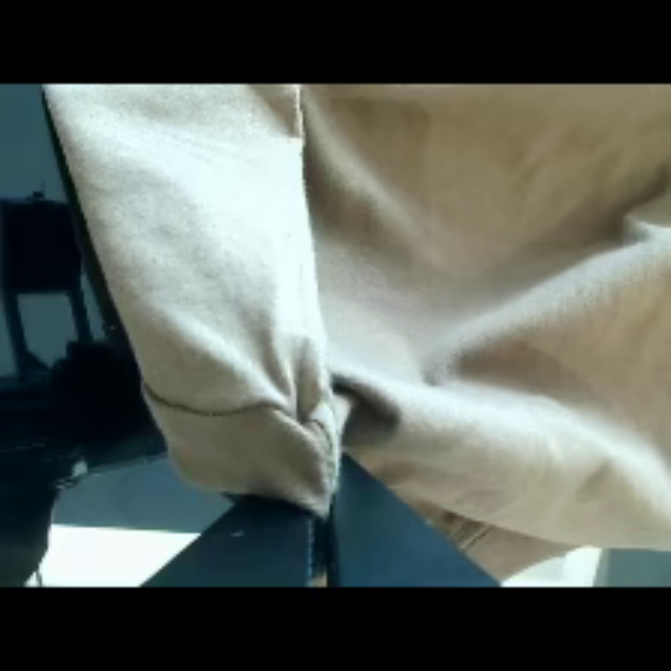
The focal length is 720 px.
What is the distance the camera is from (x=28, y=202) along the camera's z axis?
19.6cm

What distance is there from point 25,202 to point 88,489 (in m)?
0.083

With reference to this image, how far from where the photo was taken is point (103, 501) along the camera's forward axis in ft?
0.693

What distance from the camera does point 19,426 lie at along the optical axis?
20.1 cm

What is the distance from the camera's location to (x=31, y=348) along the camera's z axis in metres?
0.200

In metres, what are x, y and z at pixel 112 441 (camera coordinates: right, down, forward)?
(-0.059, 0.027, 0.209)

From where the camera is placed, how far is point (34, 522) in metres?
0.205

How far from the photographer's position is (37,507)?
205mm

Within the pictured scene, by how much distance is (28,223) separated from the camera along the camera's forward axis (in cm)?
19.6

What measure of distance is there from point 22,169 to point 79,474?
3.42 inches

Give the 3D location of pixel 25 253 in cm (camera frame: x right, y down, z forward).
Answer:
(-7.9, -2.6, 19.7)

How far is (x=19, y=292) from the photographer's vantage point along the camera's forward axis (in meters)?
0.197

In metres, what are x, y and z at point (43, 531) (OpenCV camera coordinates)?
(-0.078, 0.053, 0.206)

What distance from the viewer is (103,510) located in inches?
8.33
